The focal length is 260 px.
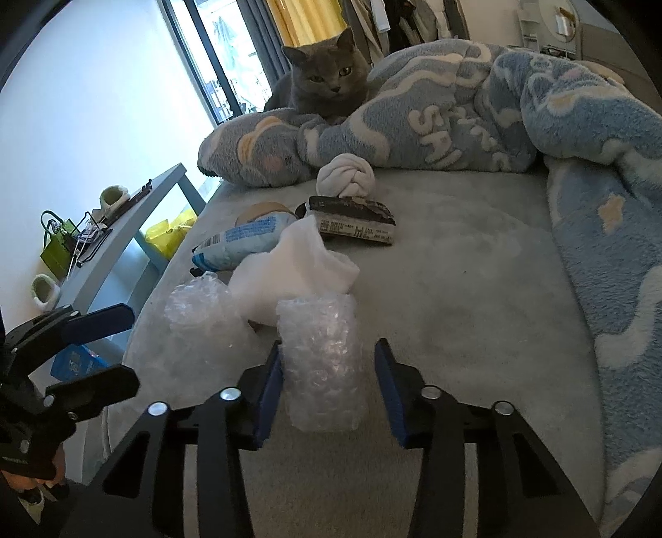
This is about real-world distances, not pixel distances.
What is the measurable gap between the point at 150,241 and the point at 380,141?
1.252 metres

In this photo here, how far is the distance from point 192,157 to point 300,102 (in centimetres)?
177.5

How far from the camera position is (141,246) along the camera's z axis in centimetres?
103.2

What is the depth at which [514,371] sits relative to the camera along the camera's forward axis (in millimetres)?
107

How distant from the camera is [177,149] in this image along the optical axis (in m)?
1.406

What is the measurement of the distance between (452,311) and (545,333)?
0.067 m

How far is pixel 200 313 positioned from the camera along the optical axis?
0.100m

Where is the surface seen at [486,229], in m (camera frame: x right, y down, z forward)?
(0.135, -0.042, 0.187)

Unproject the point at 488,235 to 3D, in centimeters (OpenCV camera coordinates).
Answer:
(13.2, -3.7, 18.1)

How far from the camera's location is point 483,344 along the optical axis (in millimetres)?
123

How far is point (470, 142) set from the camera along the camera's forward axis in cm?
24.1

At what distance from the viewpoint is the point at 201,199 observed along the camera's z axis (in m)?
0.889

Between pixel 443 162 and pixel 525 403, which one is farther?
pixel 443 162

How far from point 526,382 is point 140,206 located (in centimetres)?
85.7

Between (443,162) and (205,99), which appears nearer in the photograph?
(443,162)

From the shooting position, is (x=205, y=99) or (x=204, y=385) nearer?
(x=204, y=385)

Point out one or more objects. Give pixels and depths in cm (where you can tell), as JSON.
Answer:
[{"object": "clear bubble wrap roll", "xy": [321, 364]}, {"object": "grey bed", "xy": [455, 269], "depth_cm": 16.4}, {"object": "knotted white cloth", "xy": [346, 178], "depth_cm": 23.0}, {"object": "white foam sheet", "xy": [290, 273], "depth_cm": 12.8}, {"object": "blue side table", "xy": [137, 232]}, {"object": "dark wrapper", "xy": [352, 219], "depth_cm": 19.1}]

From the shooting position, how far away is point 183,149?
4.839 ft
